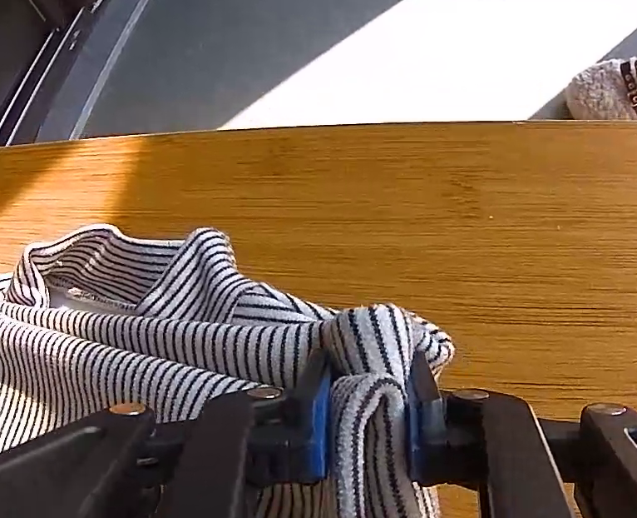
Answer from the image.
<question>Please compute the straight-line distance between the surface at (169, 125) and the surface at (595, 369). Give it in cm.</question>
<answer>About 95.5 cm</answer>
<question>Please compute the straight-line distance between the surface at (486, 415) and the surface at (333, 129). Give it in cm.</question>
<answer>About 17.9 cm</answer>
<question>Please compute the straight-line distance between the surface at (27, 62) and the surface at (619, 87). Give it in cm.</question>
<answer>About 117.6 cm</answer>
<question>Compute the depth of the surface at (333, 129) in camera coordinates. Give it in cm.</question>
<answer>About 25.3 cm</answer>
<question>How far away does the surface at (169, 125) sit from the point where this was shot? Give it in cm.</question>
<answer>About 103.2 cm</answer>
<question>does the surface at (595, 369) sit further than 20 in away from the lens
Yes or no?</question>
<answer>No</answer>
